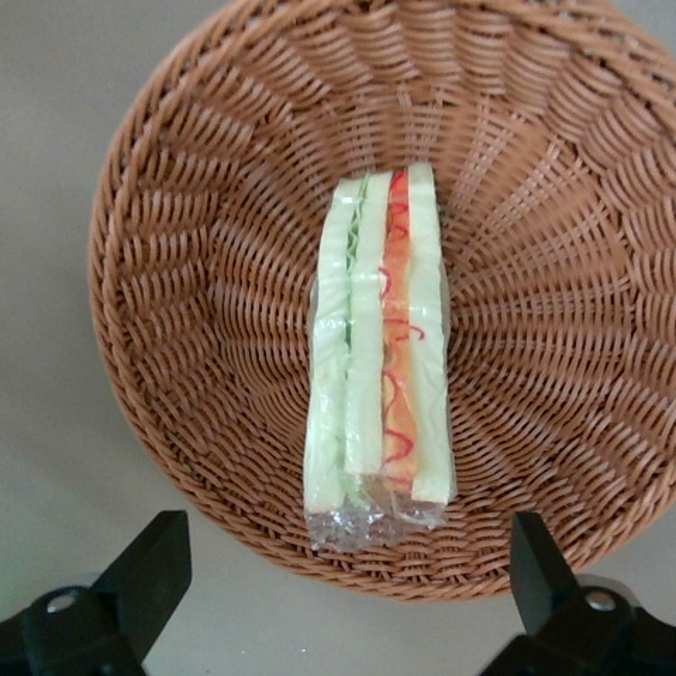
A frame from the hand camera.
If a hook dragged the basket @ (603, 282) horizontally until it lined up with the picture's centre, would it move right or left?
left

Is the basket @ (603, 282) farther from the right or left edge of the photo?
left

